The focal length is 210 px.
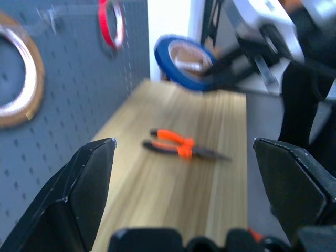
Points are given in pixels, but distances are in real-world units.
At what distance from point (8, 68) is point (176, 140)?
27.7 centimetres

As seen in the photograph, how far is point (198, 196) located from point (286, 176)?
24.9cm

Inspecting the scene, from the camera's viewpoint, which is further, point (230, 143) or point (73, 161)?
point (230, 143)

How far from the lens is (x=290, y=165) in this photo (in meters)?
0.08

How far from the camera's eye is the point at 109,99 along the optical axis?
420 millimetres

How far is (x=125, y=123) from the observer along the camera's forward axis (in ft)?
1.44

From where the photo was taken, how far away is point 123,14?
1.313ft

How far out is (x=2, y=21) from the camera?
187 millimetres

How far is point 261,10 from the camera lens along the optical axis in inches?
6.48

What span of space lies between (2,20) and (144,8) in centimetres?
36.6

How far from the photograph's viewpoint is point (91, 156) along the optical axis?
2.99 inches

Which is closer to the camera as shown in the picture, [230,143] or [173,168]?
[173,168]

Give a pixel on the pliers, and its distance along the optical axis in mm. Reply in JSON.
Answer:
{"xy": [178, 147], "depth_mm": 379}

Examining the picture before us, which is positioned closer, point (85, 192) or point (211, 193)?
point (85, 192)

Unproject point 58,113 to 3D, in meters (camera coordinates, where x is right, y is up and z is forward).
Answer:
(-0.152, 0.019, 0.286)

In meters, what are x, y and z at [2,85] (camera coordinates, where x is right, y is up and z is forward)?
(-0.163, 0.042, 0.202)

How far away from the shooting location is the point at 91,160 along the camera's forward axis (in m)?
0.07

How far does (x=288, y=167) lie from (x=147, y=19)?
1.764 feet
